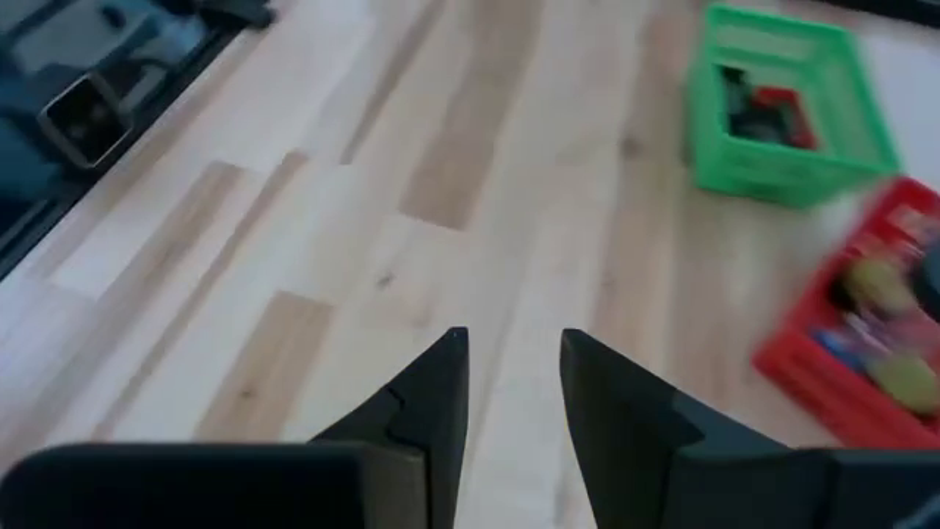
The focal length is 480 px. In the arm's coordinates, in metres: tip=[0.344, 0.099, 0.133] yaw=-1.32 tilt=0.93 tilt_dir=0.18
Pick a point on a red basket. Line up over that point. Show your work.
Red basket: at (873, 425)
Going straight down, the gripper lands at: (463, 465)
Offset right in the picture ≈ 0.196 m
Offset up in the picture ≈ 0.014 m
Picture right, in the arm's axes = (cos(yaw), sin(yaw)) = (cos(-1.32), sin(-1.32)) = (0.248, -0.969)
Picture up, in the arm's axes = (-sin(yaw), cos(yaw)) = (0.969, 0.248)
Move = offset right × picture right + offset up × picture up = 0.196 × (0.248, -0.969) + 0.014 × (0.969, 0.248) = (0.062, -0.186) m
Goal = tip + move = (0.344, 0.099) + (0.062, -0.186) = (0.406, -0.087) m
Length of the move = √(0.062² + (-0.186)²) = 0.196 m
Lined up before moving (within 0.02 m)? 0.196 ≥ 0.02, so no
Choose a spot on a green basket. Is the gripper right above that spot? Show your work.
Green basket: at (795, 53)
Going straight down, the gripper lands at: (463, 465)
Offset right in the picture ≈ 0.260 m
Offset up in the picture ≈ 0.302 m
Picture right, in the arm's axes = (cos(yaw), sin(yaw)) = (cos(-1.32), sin(-1.32)) = (0.248, -0.969)
Picture up, in the arm's axes = (-sin(yaw), cos(yaw)) = (0.969, 0.248)
Move = offset right × picture right + offset up × picture up = 0.260 × (0.248, -0.969) + 0.302 × (0.969, 0.248) = (0.357, -0.177) m
Goal = tip + move = (0.344, 0.099) + (0.357, -0.177) = (0.701, -0.078) m
Length of the move = √(0.357² + (-0.177)²) = 0.398 m
Lined up (within 0.02 m)? 0.398 ≥ 0.02, so no
